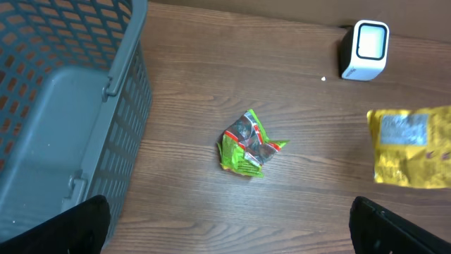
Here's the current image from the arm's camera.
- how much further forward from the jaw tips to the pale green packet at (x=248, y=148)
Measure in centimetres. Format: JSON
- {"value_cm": 34.4}
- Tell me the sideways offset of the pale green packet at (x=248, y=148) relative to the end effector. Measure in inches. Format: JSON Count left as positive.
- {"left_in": -1.8}
